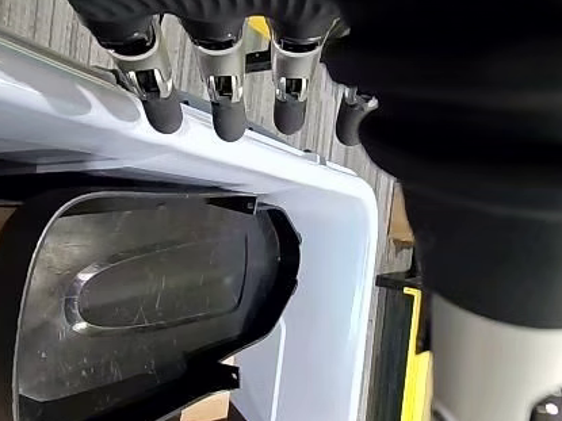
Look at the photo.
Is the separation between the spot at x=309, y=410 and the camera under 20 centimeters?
nope

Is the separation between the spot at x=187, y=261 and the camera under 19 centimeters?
nope

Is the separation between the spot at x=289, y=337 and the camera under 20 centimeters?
nope

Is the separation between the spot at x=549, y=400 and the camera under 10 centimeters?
yep

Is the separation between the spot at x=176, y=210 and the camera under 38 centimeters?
yep

